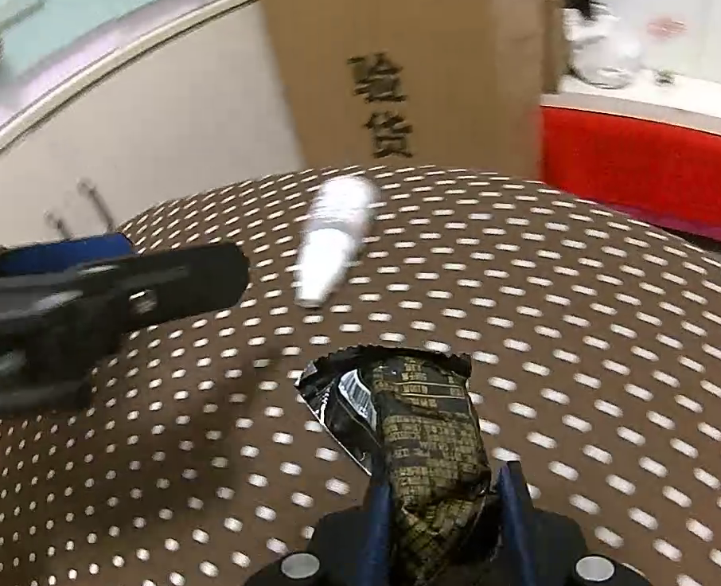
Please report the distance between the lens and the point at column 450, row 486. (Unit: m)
0.102 m.

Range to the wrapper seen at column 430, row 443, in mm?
110 mm.

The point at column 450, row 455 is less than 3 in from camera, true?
No.

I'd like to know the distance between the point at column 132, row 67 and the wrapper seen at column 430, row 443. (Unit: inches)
31.0 in.

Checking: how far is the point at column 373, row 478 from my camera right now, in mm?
108 mm.

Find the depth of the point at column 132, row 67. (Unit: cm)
66.4 cm.

